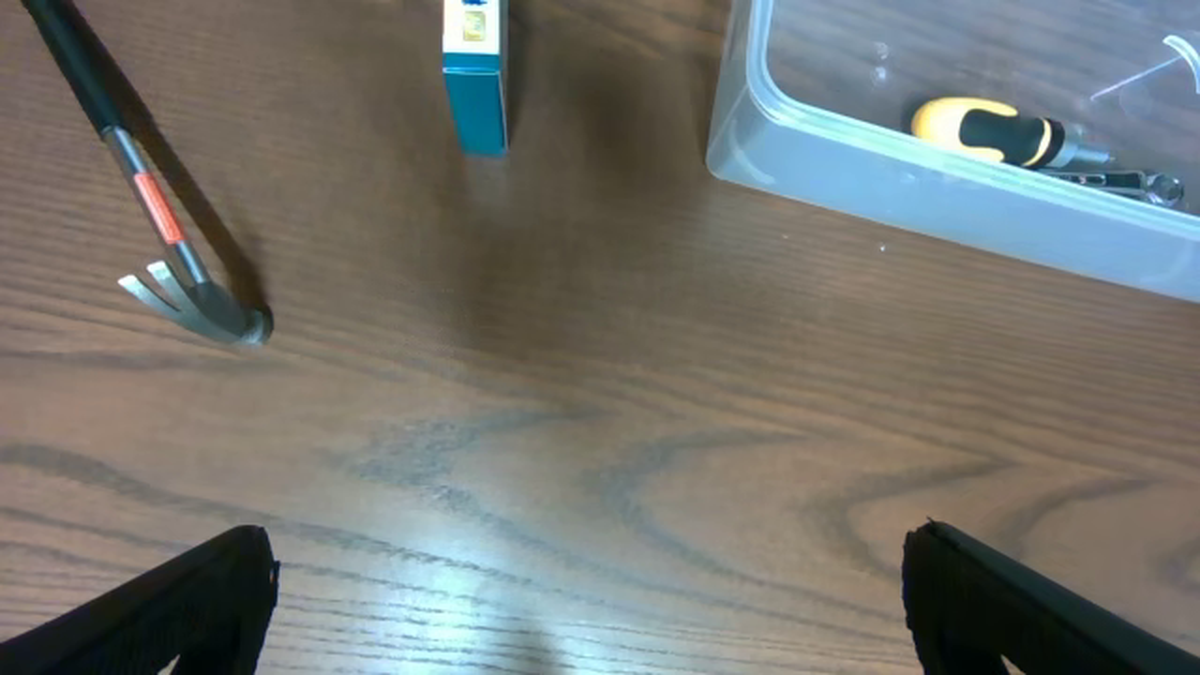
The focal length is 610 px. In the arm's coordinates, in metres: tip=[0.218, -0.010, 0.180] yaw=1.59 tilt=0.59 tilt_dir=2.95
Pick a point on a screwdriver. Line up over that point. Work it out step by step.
Screwdriver: pixel (972, 124)
Where the gripper would land: (544, 455)
Offset right in the picture ≈ 0.199 m
Offset up in the picture ≈ 0.160 m
Picture right, in the arm's axes = (cos(yaw), sin(yaw)) = (cos(1.59), sin(1.59)) = (-0.019, 1.000)
Picture up, in the arm's axes = (-sin(yaw), cos(yaw)) = (-1.000, -0.019)
Move = offset right × picture right + offset up × picture up = 0.199 × (-0.019, 1.000) + 0.160 × (-1.000, -0.019) = (-0.164, 0.196) m
Goal = tip + move = (0.218, -0.010) + (-0.164, 0.196) = (0.054, 0.186) m
Distance to move = √((-0.164)² + 0.196²) = 0.256 m
Lined up to begin with (within 0.02 m)? 0.256 ≥ 0.02, so no
